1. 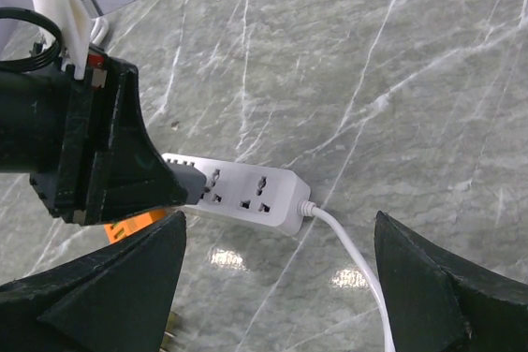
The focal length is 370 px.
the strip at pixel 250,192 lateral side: left
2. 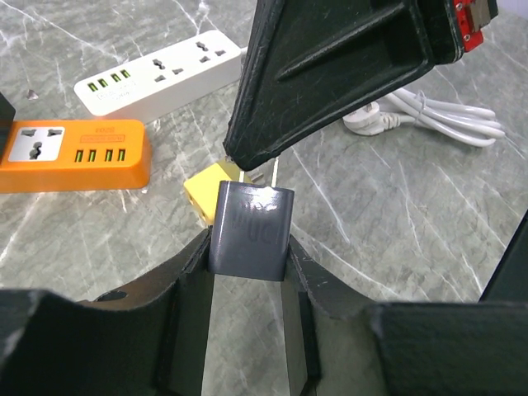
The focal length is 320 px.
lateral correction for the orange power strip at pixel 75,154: 13.9 centimeters to the left
